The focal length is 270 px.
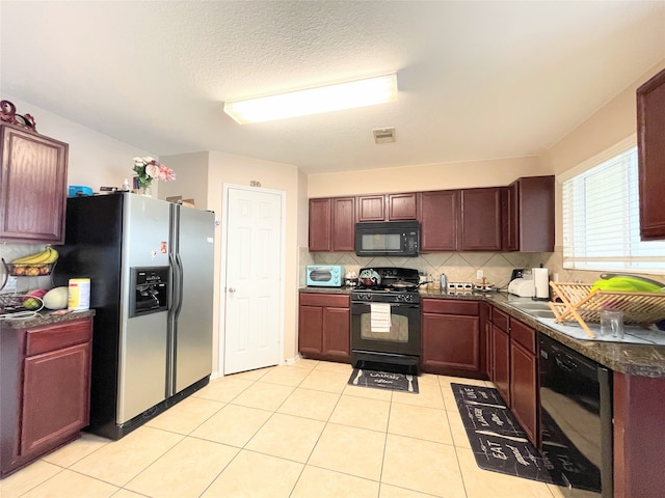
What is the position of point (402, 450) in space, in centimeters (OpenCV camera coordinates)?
(47, 135, 181)

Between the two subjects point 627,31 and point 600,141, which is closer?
point 627,31

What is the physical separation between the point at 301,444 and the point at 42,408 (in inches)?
64.2

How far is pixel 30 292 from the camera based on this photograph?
6.38 feet

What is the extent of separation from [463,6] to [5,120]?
281 cm

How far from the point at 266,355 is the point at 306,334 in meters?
0.52

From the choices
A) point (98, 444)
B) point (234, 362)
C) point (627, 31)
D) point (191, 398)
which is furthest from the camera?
point (234, 362)

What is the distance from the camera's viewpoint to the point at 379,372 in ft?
10.1

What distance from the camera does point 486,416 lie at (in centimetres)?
221

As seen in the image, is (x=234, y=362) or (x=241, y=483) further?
(x=234, y=362)

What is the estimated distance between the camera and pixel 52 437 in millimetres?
1716

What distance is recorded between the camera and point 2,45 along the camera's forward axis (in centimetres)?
149

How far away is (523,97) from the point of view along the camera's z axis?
6.33 ft

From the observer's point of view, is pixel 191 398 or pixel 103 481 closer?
pixel 103 481

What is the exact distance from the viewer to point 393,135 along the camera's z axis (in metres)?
2.56

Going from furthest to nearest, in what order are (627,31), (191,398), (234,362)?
(234,362), (191,398), (627,31)

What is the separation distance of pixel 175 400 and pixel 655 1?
3903 millimetres

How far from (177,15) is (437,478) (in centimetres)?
283

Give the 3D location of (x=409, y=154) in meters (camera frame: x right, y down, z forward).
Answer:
(0.88, -1.08, 3.07)

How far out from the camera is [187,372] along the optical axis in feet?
8.08

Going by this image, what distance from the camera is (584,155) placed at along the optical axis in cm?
226

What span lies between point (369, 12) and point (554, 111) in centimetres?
177

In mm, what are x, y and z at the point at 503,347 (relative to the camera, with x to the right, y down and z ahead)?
(1450, 833, 2297)
